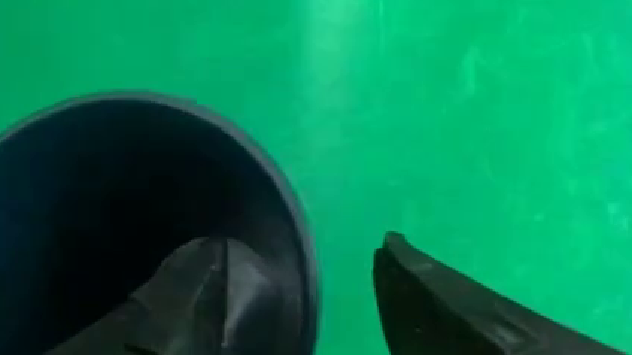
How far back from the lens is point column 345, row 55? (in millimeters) 217 millimeters.
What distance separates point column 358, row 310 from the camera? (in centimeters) 18.8 centimeters.
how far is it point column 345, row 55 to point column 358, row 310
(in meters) 0.109 meters.
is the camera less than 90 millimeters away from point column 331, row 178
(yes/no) No.
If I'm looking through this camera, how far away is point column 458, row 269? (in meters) 0.192 meters.
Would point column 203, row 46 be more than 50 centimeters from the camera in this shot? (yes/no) No.
